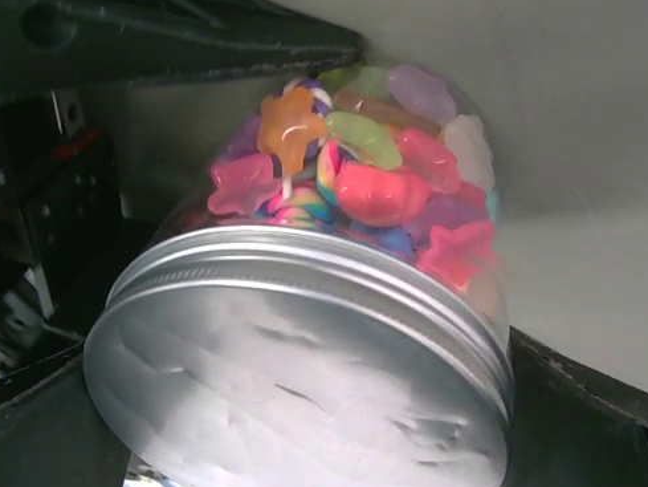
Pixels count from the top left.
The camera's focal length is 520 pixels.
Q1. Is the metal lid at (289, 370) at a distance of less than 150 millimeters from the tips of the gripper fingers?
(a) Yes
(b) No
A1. a

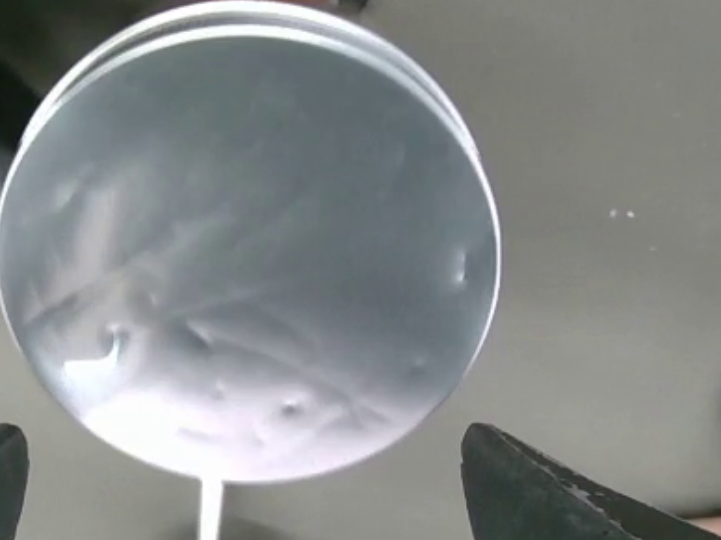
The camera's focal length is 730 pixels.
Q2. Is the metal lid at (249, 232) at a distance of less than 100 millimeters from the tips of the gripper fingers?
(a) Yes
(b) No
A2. a

